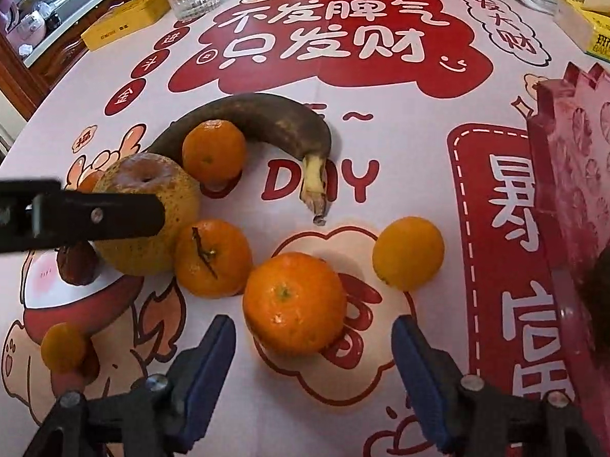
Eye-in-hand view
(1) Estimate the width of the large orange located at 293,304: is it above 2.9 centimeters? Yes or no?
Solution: yes
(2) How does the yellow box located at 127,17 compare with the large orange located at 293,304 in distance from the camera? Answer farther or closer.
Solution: farther
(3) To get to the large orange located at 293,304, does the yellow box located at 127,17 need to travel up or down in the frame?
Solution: down
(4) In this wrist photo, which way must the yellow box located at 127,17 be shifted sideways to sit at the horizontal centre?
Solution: right
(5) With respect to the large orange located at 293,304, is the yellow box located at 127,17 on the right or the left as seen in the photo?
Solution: left
